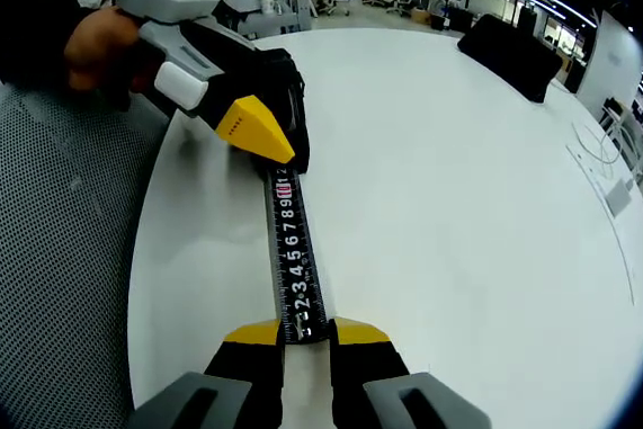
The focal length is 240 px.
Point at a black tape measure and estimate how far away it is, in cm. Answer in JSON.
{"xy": [304, 320], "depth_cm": 11.4}
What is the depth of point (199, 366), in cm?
11.3
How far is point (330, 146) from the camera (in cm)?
20.0
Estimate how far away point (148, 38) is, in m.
0.098
